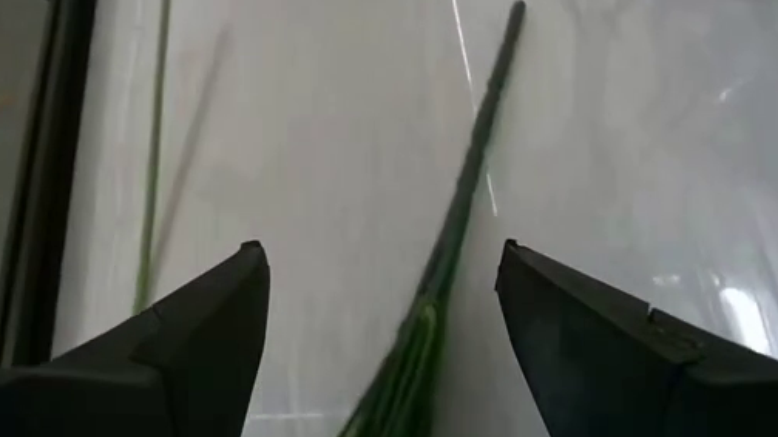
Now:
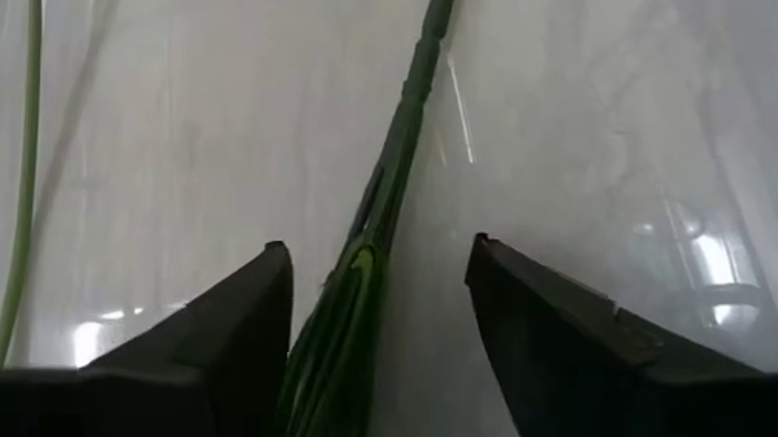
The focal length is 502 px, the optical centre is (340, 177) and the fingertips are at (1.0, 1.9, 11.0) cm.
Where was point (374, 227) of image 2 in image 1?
[436, 288]
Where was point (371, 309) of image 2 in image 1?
[433, 355]
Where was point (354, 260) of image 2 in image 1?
[421, 313]
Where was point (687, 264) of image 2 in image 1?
[715, 317]
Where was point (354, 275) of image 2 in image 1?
[421, 326]
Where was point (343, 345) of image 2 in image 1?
[411, 387]
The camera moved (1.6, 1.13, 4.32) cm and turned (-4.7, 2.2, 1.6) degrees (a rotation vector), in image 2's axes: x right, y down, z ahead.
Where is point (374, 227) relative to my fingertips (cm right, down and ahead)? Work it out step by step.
In image 1: (436, 288)
Lens distortion: small
With the camera's turn undone = (436, 288) rotated by (4.7, -2.2, -1.6) degrees = (417, 243)
Shift in x = 417 - 374 = 43 px
Pixels from centre = 417 - 340 = 77 px
Depth = (focal length × move right - pixels from centre × move ahead) / shift = (502 × 1.6 - 77 × 4.32) / 43 = (803.2 - 332.64) / 43 = 470.56 / 43 = 10.9 cm
Right of the camera = (x - centre x) × depth / focal length = (374 - 340) × 10.9 / 502 = 0.7 cm
Down from the camera = (y - centre y) × depth / focal length = (227 - 177) × 10.9 / 502 = 1.1 cm
From the fingertips = (right, down, depth) - fingertips = (0.7, 1.1, 10.9) - (1.0, 1.9, 11.0) = (-0.3, -0.8, -0.1) cm
Is that point where the fingertips would close? yes
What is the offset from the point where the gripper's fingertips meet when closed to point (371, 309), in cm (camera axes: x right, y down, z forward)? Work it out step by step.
In image 1: (433, 355)
Lens distortion: small
With the camera's turn undone = (433, 355) rotated by (4.7, -2.2, -1.6) degrees = (415, 307)
Shift in x = 415 - 371 = 44 px
Pixels from centre = 415 - 340 = 75 px
Depth = (focal length × move right - pixels from centre × move ahead) / shift = (502 × 1.6 - 75 × 4.32) / 44 = (803.2 - 324) / 44 = 479.2 / 44 = 10.9 cm
Right of the camera = (x - centre x) × depth / focal length = (371 - 340) × 10.9 / 502 = 0.7 cm
Down from the camera = (y - centre y) × depth / focal length = (309 - 177) × 10.9 / 502 = 2.9 cm
From the fingertips = (right, down, depth) - fingertips = (0.7, 2.9, 10.9) - (1.0, 1.9, 11.0) = (-0.3, 1.0, -0.1) cm
Is that point where the fingertips would close? yes
